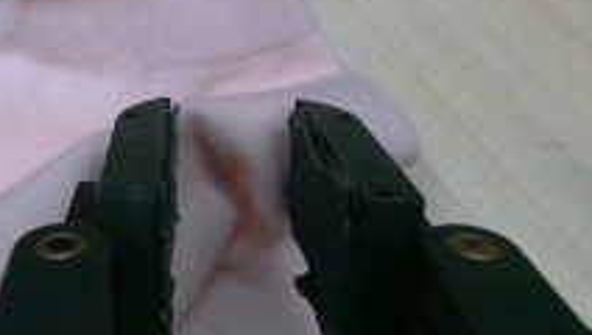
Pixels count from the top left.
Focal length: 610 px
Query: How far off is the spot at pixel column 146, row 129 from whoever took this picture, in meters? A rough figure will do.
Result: 0.08
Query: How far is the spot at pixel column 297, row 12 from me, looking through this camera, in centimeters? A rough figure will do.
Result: 12
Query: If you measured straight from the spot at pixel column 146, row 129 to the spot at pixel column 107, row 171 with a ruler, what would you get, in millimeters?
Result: 12
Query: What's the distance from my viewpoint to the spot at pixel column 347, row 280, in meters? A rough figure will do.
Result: 0.07
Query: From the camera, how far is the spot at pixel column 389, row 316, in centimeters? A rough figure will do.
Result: 8
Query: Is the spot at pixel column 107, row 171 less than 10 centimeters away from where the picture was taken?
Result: Yes
